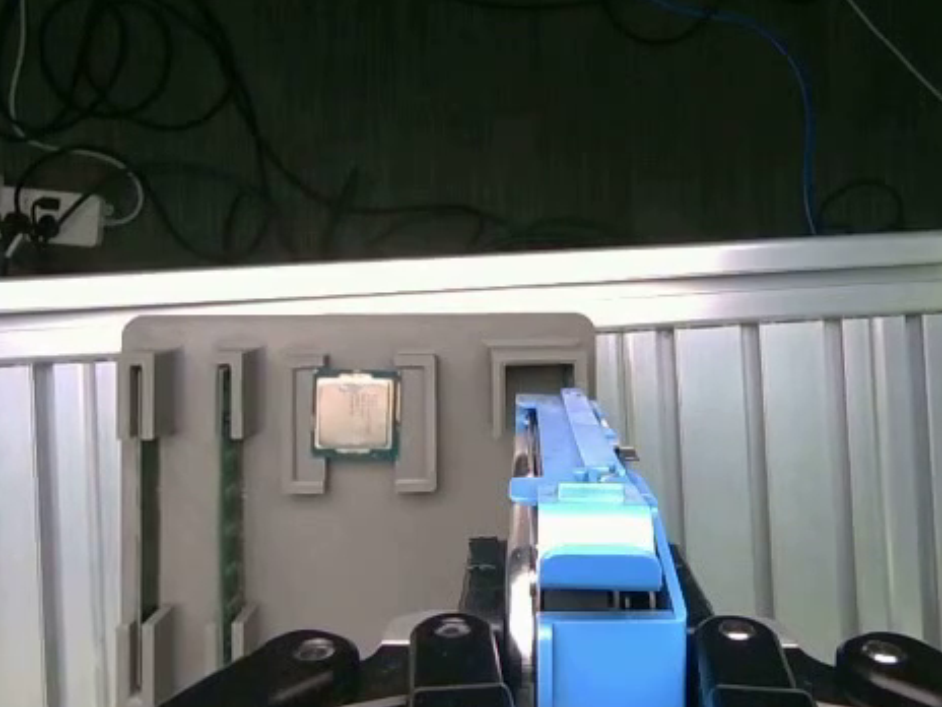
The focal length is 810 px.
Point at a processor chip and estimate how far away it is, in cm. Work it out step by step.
Pixel: (354, 407)
Endpoints: (355, 372), (355, 456)
Apparent size = 456 − 372 = 84 px
True size ≈ 3.6 cm
Depth = focal length × true size ÷ apparent size = 810 × 3.6 ÷ 84 = 34.7 cm
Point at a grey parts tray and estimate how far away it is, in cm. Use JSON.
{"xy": [258, 535], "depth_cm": 34.7}
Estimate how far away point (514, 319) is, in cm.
35.6
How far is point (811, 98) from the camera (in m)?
1.24
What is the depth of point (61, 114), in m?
1.17
